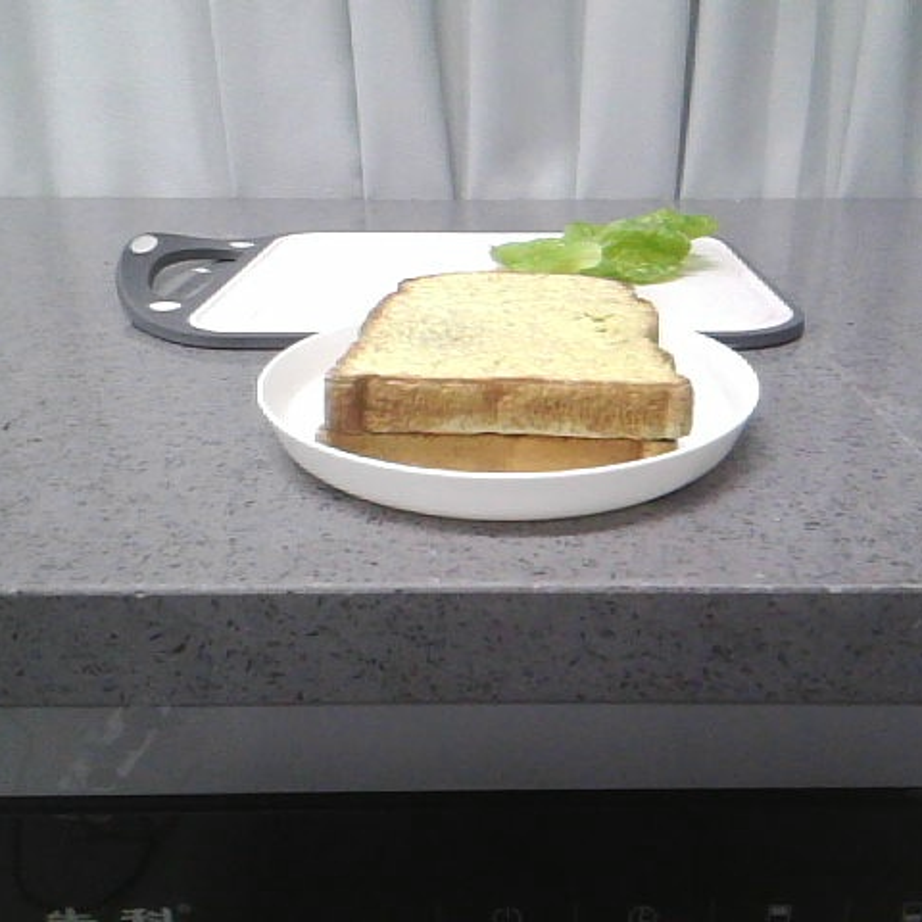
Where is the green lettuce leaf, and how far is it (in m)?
(636, 248), 0.545 m
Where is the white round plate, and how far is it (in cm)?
(298, 381), 37.8 cm
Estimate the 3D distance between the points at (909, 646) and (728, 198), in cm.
65.1
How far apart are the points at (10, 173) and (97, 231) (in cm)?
8.3
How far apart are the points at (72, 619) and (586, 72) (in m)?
0.700
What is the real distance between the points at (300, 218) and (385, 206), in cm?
7.7
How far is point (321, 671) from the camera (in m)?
0.269
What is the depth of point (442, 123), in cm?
83.3
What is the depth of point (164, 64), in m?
0.820
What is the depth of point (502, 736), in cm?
30.3
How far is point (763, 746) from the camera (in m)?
0.307
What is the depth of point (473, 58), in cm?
80.1
